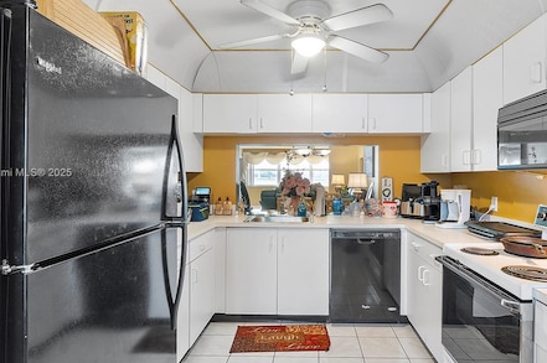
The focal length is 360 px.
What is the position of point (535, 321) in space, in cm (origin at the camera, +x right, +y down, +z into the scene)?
(98, 53, 127)

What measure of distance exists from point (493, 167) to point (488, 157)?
98 mm

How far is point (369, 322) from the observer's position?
3.08m

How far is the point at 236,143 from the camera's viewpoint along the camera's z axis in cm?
390

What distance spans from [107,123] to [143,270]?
518 millimetres

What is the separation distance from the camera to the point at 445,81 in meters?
2.99

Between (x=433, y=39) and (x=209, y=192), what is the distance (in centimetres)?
247

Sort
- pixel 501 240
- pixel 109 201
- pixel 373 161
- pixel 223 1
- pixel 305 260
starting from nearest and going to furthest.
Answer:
pixel 109 201, pixel 501 240, pixel 223 1, pixel 305 260, pixel 373 161

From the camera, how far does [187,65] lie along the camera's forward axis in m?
3.23

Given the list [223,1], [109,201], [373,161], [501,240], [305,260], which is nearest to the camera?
[109,201]

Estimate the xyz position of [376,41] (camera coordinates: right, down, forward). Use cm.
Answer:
(87, -118, 294)

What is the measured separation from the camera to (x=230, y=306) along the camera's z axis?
10.5 feet

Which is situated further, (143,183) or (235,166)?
(235,166)

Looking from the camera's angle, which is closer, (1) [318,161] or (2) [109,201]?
(2) [109,201]

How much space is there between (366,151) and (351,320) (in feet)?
5.55

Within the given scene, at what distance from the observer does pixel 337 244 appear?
10.1 feet

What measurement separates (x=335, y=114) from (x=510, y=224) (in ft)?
5.72

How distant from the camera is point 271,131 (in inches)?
139

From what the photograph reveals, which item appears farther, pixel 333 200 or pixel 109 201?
pixel 333 200

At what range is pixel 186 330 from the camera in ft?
8.23

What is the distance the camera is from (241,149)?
12.8ft

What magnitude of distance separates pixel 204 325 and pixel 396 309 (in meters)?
1.59

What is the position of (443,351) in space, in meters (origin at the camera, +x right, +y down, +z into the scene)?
(1.00, 1.00, 2.06)
